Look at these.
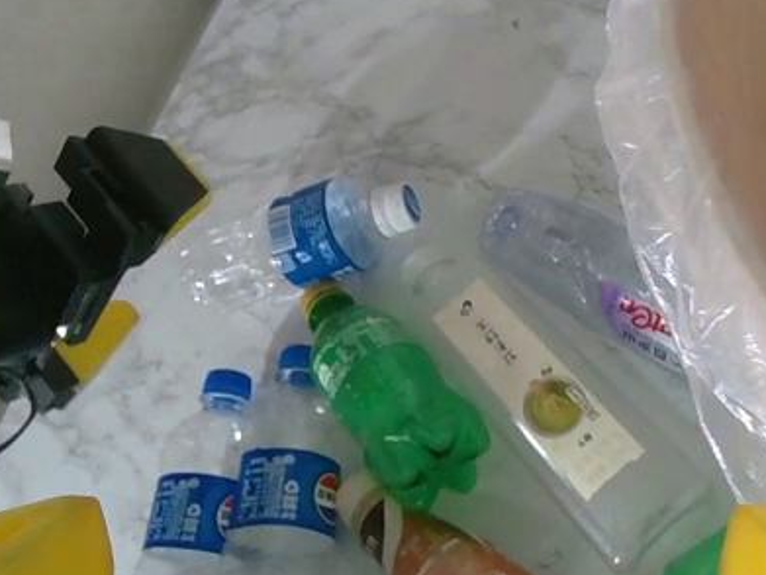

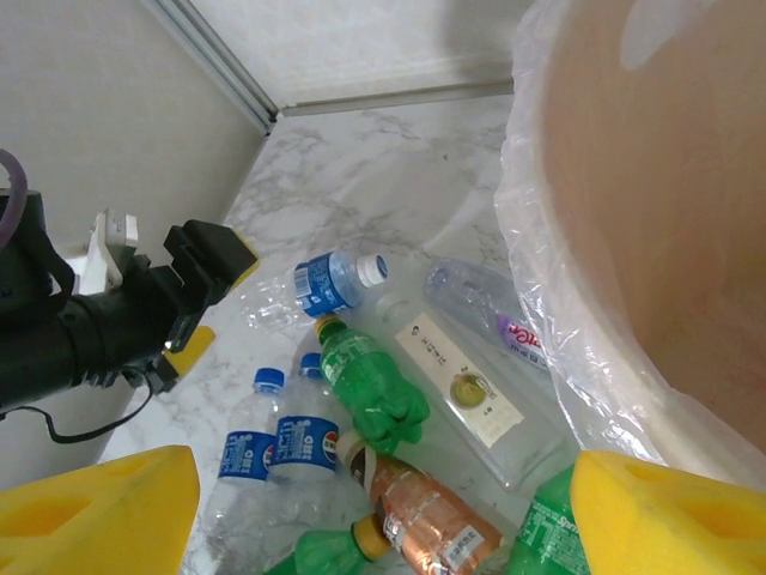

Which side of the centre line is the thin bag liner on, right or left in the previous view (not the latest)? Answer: Right.
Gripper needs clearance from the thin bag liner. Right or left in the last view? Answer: Left.
